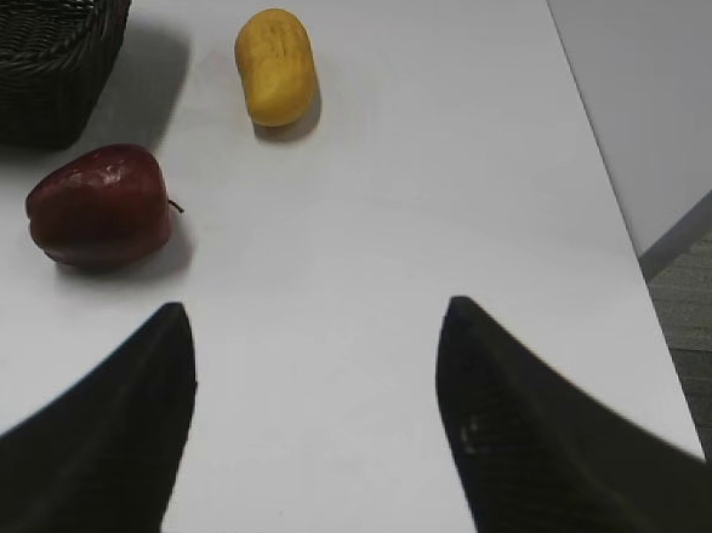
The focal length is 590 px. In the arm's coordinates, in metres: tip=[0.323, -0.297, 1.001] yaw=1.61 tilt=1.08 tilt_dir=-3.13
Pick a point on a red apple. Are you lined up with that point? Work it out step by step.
Red apple: at (98, 205)
Spot straight below the gripper: below the picture
Gap right in the picture ≈ -0.114 m
Gap up in the picture ≈ 0.164 m
Picture right, in the arm's axes = (cos(yaw), sin(yaw)) = (cos(1.61), sin(1.61)) = (-0.039, 0.999)
Picture up, in the arm's axes = (-sin(yaw), cos(yaw)) = (-0.999, -0.039)
Move = gap right × picture right + gap up × picture up = -0.114 × (-0.039, 0.999) + 0.164 × (-0.999, -0.039) = (-0.159, -0.120) m
Target = tip + move = (0.323, -0.297) + (-0.159, -0.120) = (0.164, -0.417) m
Length of the move = √((-0.159)² + (-0.120)²) = 0.199 m
Lined up (within 0.02 m)? 0.199 ≥ 0.02, so no
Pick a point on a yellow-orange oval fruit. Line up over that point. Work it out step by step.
Yellow-orange oval fruit: at (277, 66)
Spot straight below the gripper: below the picture
Gap right in the picture ≈ -0.018 m
Gap up in the picture ≈ 0.318 m
Picture right, in the arm's axes = (cos(yaw), sin(yaw)) = (cos(1.61), sin(1.61)) = (-0.039, 0.999)
Picture up, in the arm's axes = (-sin(yaw), cos(yaw)) = (-0.999, -0.039)
Move = gap right × picture right + gap up × picture up = -0.018 × (-0.039, 0.999) + 0.318 × (-0.999, -0.039) = (-0.317, -0.030) m
Target = tip + move = (0.323, -0.297) + (-0.317, -0.030) = (0.006, -0.327) m
Length of the move = √((-0.317)² + (-0.030)²) = 0.318 m
Lined up before moving (within 0.02 m)? 0.318 ≥ 0.02, so no
